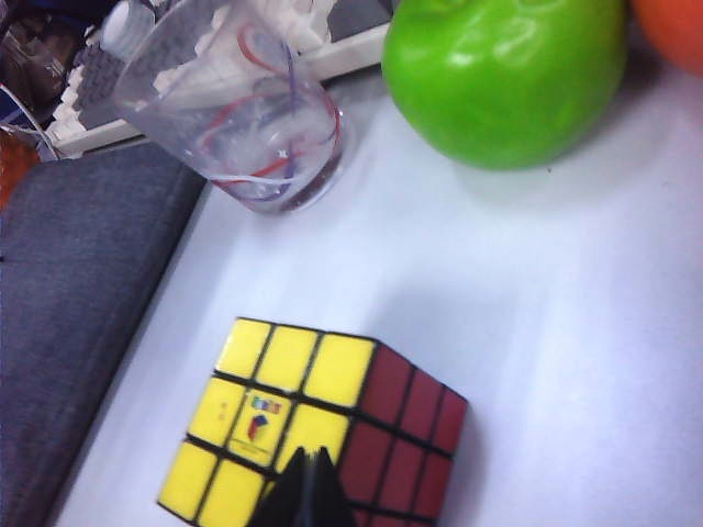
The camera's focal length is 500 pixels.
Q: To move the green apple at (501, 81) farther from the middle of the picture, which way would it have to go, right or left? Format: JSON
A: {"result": "right"}
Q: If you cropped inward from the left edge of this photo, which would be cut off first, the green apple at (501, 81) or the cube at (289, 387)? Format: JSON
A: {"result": "the cube"}
